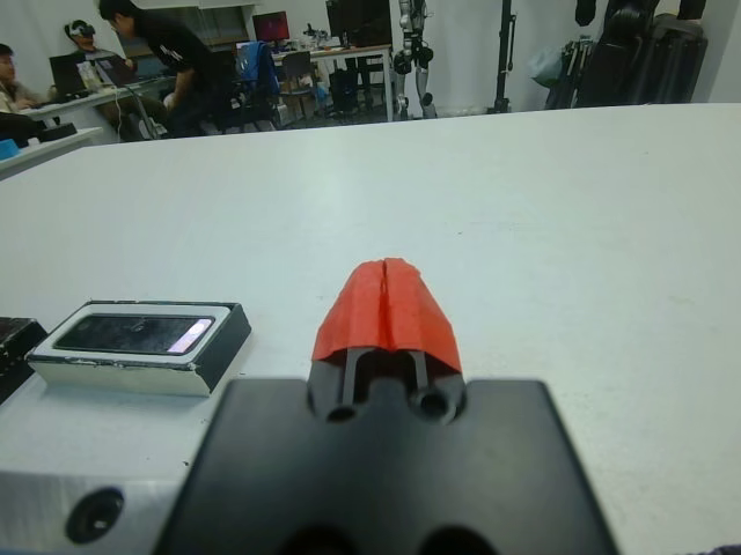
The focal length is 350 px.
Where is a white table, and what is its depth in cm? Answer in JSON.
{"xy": [603, 195], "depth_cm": 32.5}
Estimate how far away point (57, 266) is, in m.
0.302
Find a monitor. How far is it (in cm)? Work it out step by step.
Pixel: (273, 26)
Edges: (255, 29), (287, 25)
Size in pixels = √((287 − 255)² + (29 − 25)²) = 32 px
Physical size ≈ 32.1 cm
Distance from the camera = focal length × physical size / size in pixels = 350 × 32.1 / 32 = 351.1 cm
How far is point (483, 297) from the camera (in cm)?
21.3
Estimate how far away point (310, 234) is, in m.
0.313
